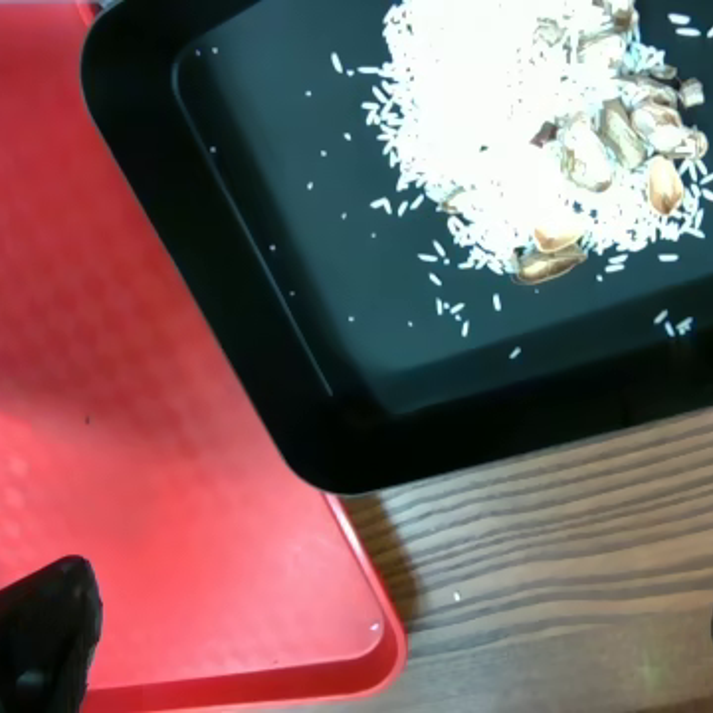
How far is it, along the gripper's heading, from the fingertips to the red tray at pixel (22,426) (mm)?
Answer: Approx. 210mm
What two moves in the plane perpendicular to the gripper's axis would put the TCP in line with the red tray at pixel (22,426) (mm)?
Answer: Left: 198mm, down: 98mm
